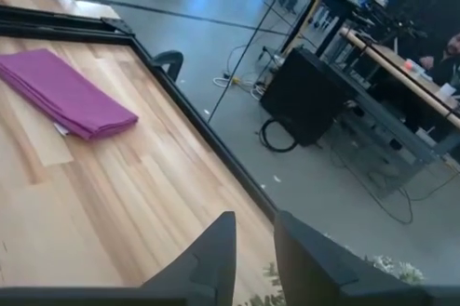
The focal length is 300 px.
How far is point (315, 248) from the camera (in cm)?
7.5
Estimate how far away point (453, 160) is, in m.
3.675
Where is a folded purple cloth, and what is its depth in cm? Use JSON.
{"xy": [60, 91], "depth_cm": 49.6}
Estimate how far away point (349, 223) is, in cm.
217.6
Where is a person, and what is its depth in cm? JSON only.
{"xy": [456, 46], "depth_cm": 278.1}
